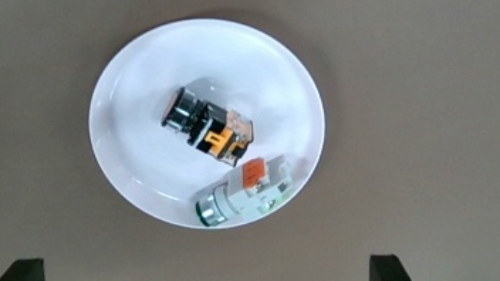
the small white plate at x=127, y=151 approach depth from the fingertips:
288 millimetres
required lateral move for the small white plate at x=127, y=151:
left
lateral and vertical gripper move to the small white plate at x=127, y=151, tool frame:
82 millimetres to the left, 43 millimetres down
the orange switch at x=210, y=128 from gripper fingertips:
249 millimetres
